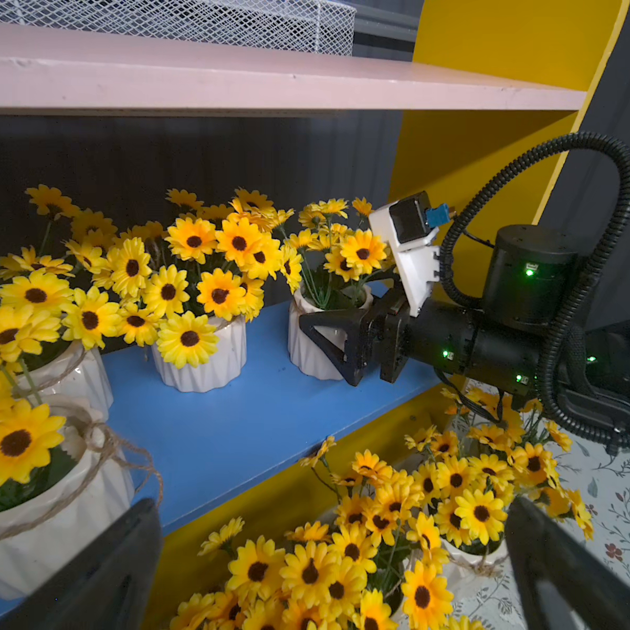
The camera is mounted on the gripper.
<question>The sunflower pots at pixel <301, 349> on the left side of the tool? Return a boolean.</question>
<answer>True</answer>
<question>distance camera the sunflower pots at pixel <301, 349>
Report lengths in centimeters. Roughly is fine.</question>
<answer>37</answer>
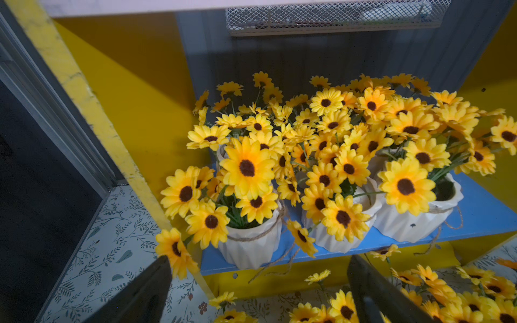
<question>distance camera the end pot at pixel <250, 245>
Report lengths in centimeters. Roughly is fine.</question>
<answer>20</answer>
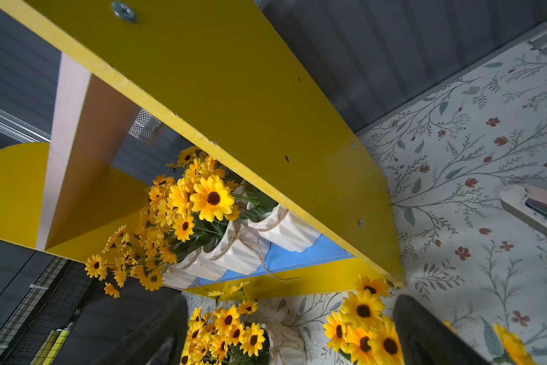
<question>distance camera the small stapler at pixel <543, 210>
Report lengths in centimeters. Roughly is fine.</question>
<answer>24</answer>
